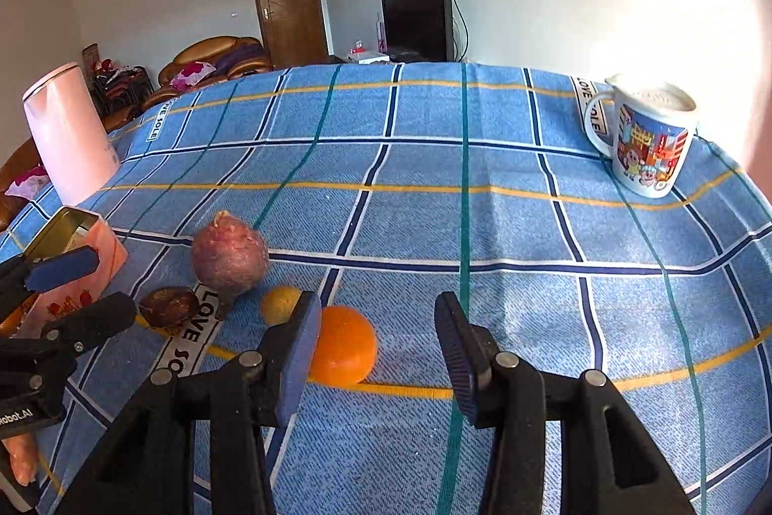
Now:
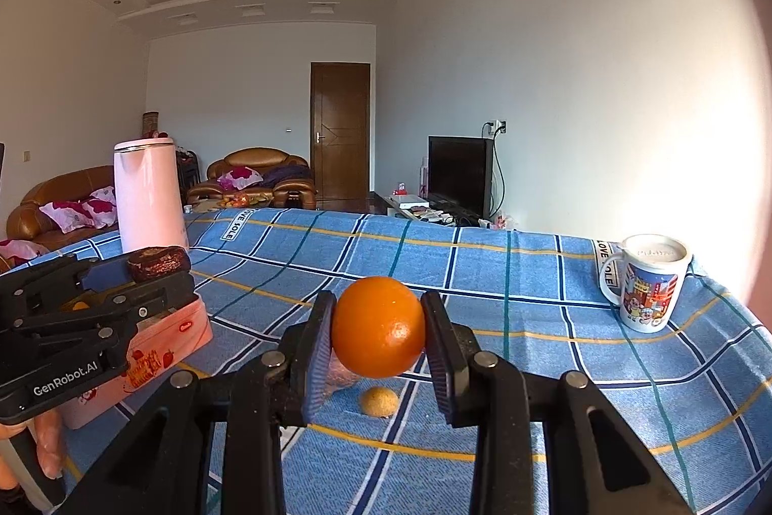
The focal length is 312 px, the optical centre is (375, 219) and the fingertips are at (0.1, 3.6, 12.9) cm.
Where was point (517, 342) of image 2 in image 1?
[480, 200]
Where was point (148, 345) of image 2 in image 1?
[60, 295]
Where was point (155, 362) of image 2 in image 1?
[71, 305]
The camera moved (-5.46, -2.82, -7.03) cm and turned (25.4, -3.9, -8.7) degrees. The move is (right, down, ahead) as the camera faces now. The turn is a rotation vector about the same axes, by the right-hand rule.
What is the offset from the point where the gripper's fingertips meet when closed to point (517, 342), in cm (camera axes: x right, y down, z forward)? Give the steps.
Match in image 1: (480, 200)
Lens distortion: too large to triangulate
Estimated depth ≈ 26.9 cm
Right of the camera ≈ 14.1 cm
Down from the camera ≈ 12.2 cm
Offset = (right, down, depth) − fingertips = (14.1, 12.2, 26.9) − (0.1, 3.6, 12.9) = (14.0, 8.6, 14.0) cm
Would the fingertips close on that exact spot? no
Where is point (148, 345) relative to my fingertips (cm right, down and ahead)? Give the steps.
Match in image 1: (60, 295)
Lens distortion: too large to triangulate
Estimated depth ≈ 19.8 cm
Right of the camera ≈ -19.6 cm
Down from the camera ≈ 10.9 cm
Offset = (right, down, depth) − fingertips = (-19.6, 10.9, 19.8) − (0.1, 3.6, 12.9) = (-19.7, 7.3, 6.9) cm
Would the fingertips close on that exact spot? no
